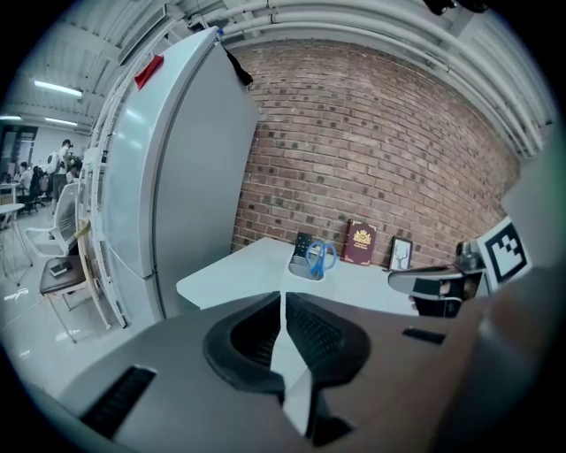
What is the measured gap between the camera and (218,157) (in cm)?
50.0

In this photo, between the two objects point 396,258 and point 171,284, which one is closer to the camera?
point 171,284

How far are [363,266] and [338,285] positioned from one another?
317 mm

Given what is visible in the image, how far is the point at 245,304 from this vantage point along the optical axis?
0.261ft

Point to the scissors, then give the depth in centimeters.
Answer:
[320, 257], 29.9 centimeters

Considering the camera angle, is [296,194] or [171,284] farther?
[296,194]

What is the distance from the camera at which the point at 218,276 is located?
33.8cm

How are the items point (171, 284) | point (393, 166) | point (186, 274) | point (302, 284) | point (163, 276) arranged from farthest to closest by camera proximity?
point (393, 166), point (186, 274), point (171, 284), point (163, 276), point (302, 284)

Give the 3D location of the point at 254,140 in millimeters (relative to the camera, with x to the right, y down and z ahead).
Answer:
(-187, -565, 779)

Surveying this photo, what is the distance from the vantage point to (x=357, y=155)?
0.66 metres

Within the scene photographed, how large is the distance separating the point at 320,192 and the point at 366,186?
0.27 m

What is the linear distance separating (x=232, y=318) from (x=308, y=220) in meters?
0.73

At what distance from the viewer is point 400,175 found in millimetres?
621

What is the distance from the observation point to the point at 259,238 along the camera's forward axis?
2.767 feet

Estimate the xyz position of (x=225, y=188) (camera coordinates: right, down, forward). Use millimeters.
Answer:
(-279, -184, 616)

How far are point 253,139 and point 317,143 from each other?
1.353 feet

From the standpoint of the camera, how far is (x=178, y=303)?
0.42 m

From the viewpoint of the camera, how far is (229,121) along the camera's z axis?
1.555 feet
